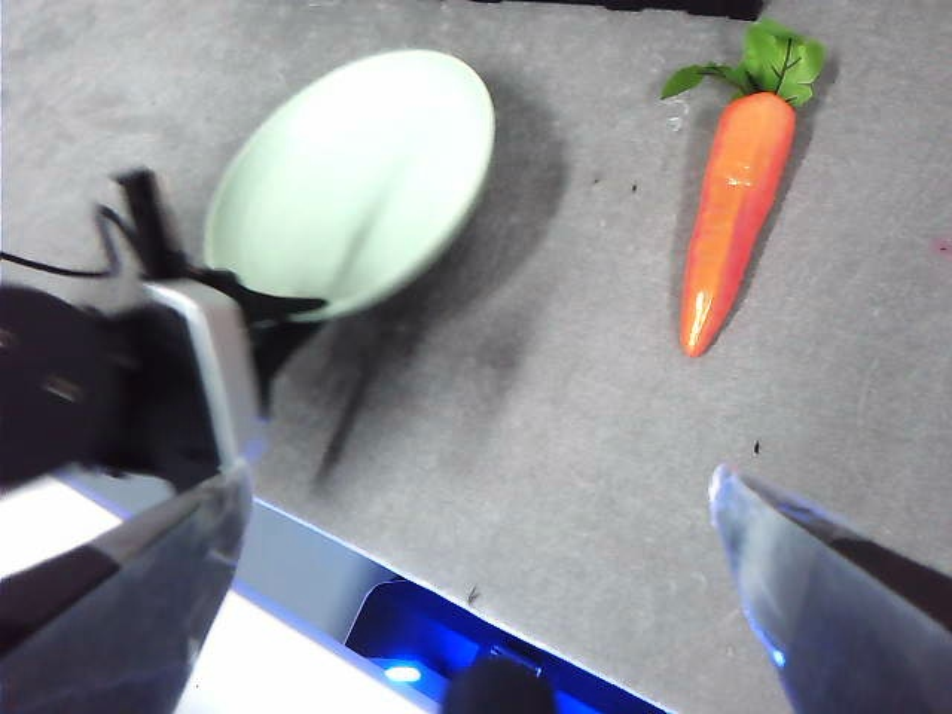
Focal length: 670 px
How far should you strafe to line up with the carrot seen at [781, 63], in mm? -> Approximately 156 millimetres to the right.
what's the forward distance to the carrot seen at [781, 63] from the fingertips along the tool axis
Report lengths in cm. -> 27.2 centimetres along the approach axis.
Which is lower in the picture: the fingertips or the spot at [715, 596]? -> In the picture, the spot at [715, 596] appears lower than the fingertips.
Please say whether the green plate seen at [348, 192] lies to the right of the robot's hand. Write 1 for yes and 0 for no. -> 0
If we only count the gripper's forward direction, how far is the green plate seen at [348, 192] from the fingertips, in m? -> Around 0.327 metres forward.
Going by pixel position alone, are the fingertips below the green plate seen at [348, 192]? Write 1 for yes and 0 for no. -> 1.
